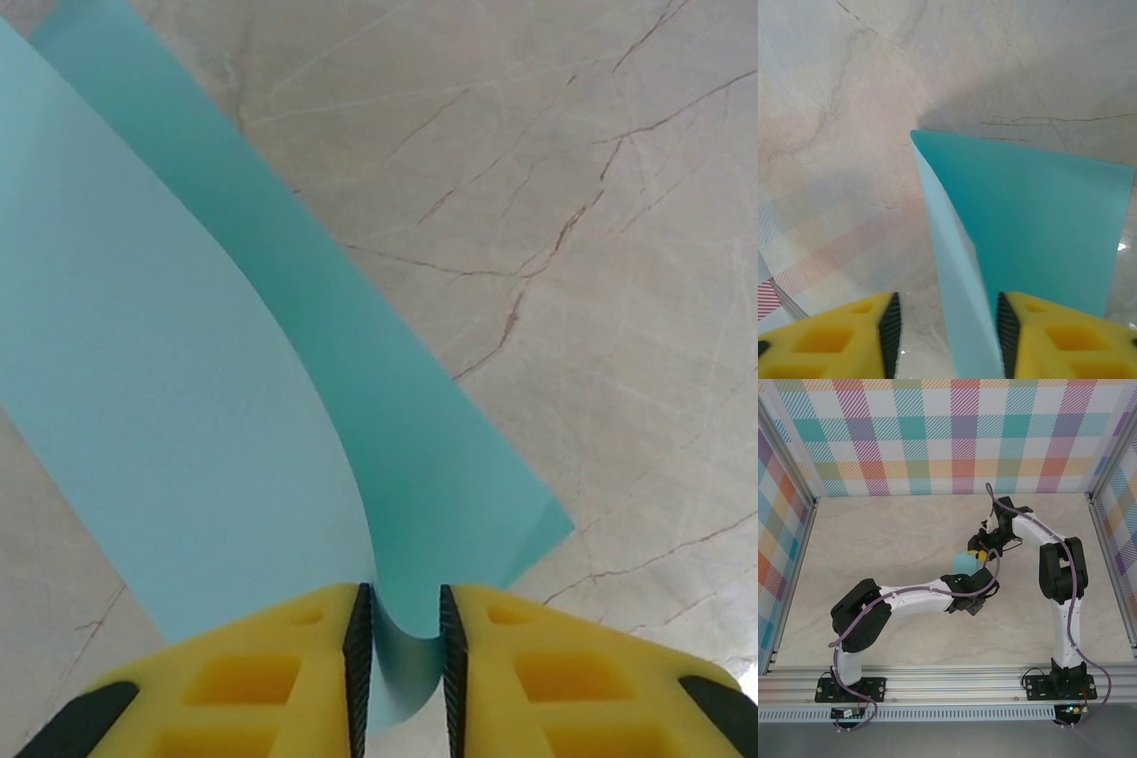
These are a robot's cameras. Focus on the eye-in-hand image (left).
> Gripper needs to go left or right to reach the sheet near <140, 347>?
left
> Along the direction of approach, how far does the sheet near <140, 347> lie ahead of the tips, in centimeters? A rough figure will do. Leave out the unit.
7
